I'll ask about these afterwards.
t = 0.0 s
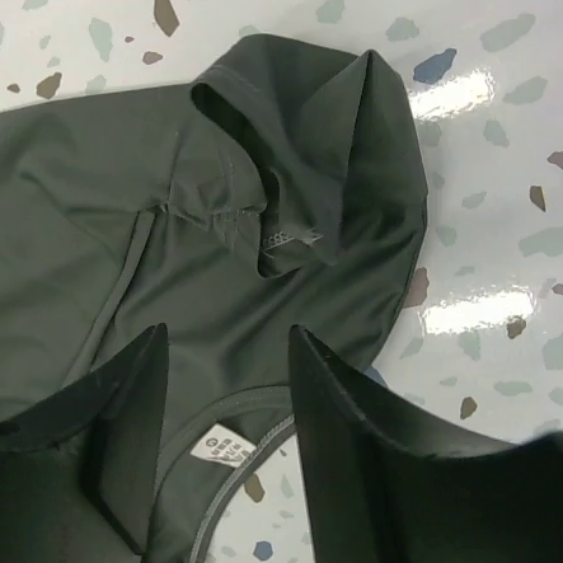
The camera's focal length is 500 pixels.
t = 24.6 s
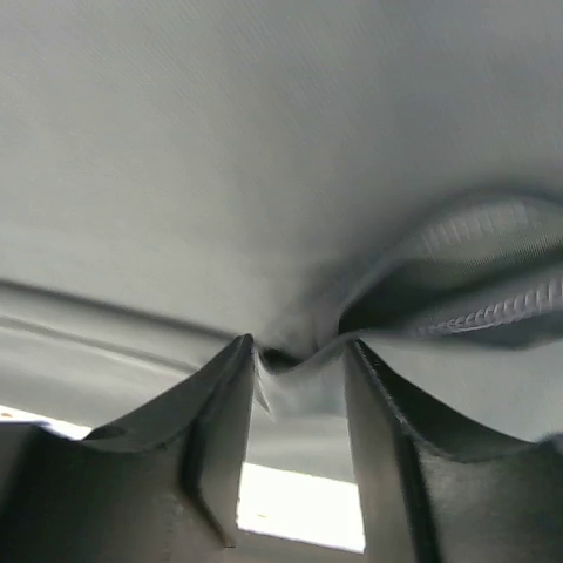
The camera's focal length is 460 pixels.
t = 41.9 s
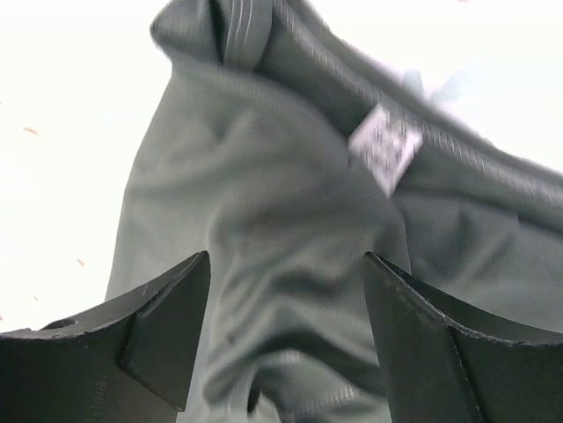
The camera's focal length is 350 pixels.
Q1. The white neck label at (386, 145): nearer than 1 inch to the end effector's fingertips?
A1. No.

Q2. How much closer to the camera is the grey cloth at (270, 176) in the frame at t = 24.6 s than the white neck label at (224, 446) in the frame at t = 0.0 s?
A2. 6.4 inches.

